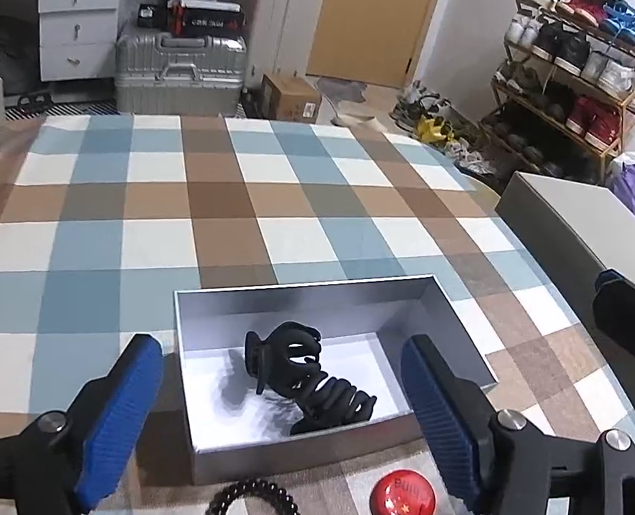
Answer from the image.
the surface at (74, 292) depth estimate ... 26.3 cm
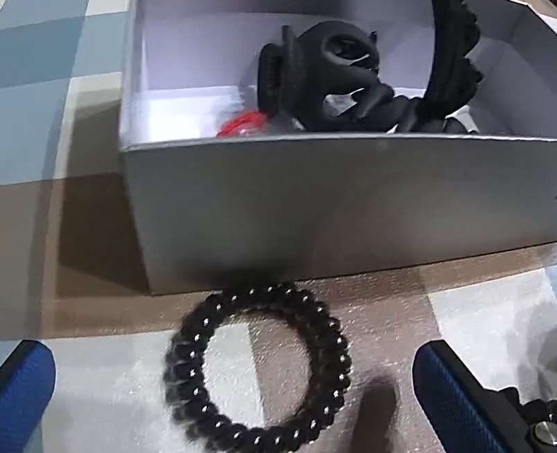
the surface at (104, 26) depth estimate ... 20.1 cm
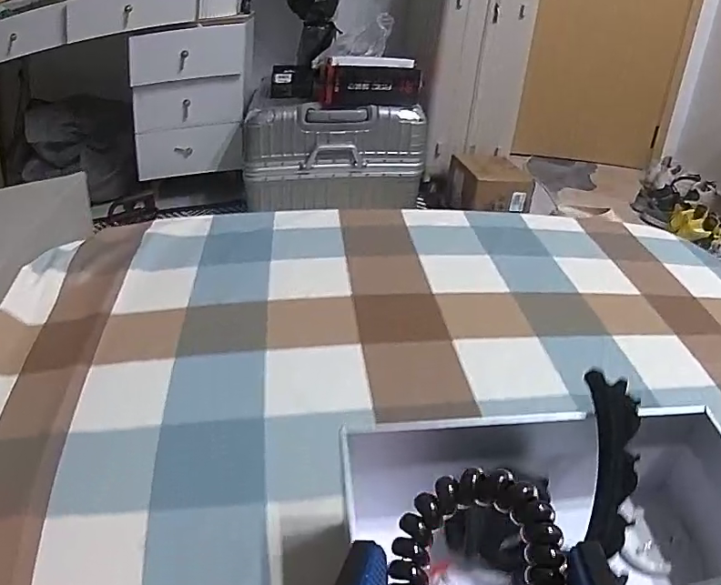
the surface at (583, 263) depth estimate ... 50.1 cm
